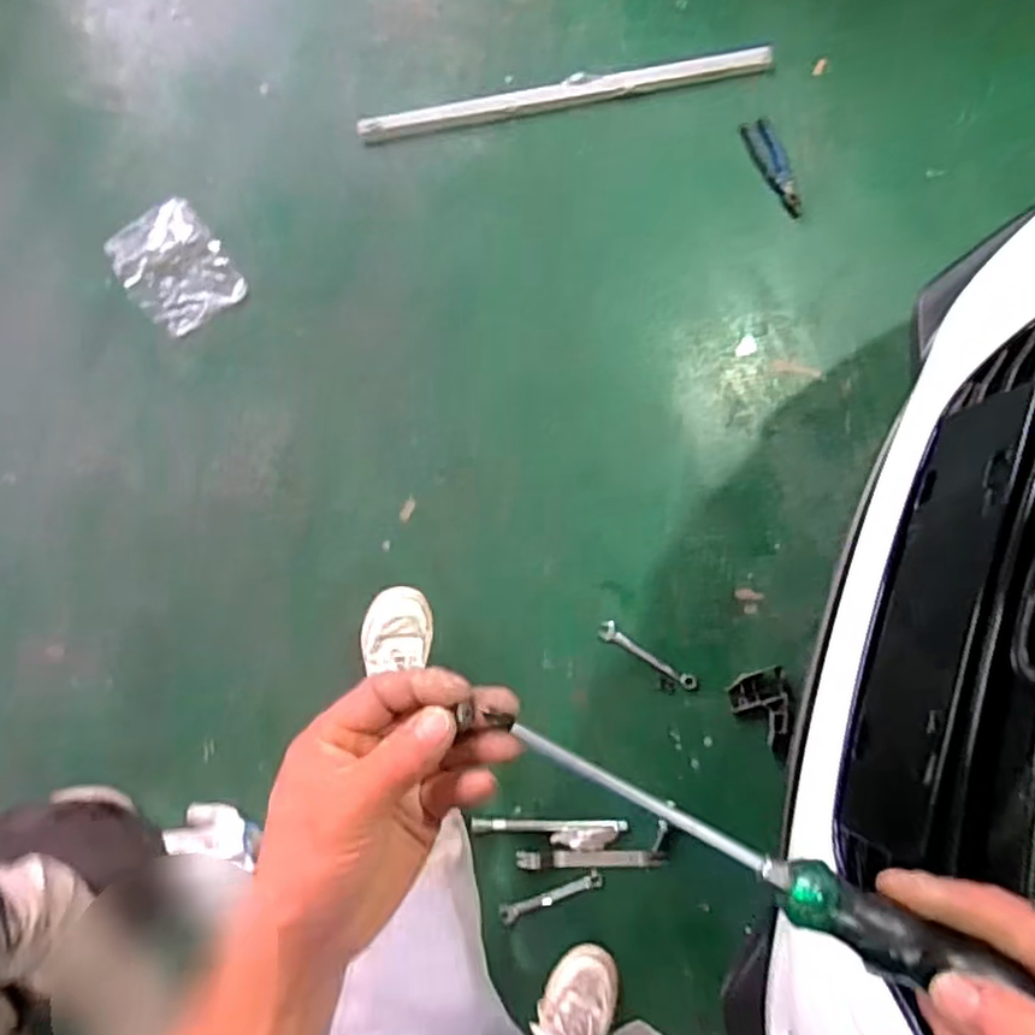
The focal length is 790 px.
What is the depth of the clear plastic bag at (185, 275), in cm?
133.4
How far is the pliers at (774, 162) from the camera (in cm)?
143.2
